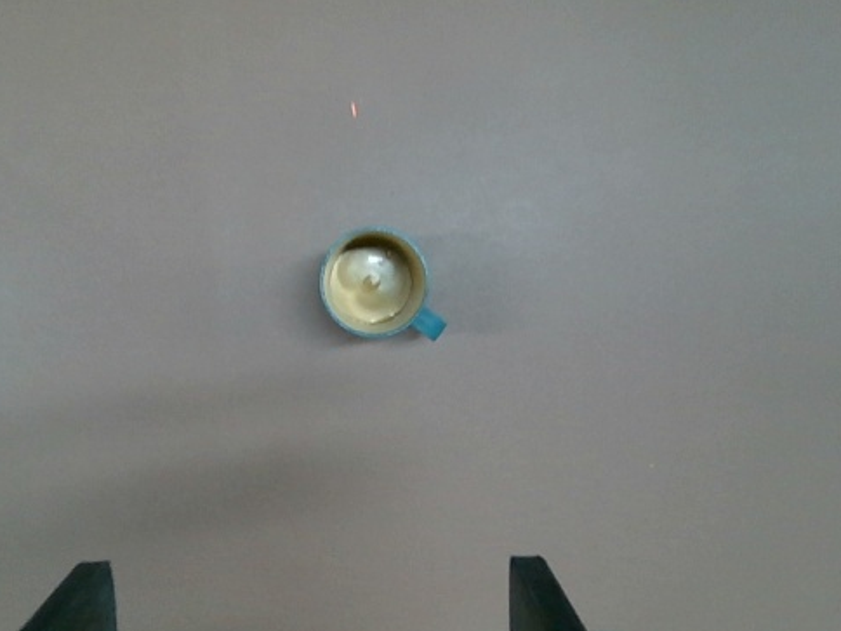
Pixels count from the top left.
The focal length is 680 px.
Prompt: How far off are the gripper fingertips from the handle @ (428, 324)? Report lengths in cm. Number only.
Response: 42.6

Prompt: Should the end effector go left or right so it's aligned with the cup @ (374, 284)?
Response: right

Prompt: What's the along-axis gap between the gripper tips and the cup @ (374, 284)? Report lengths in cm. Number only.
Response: 44.2

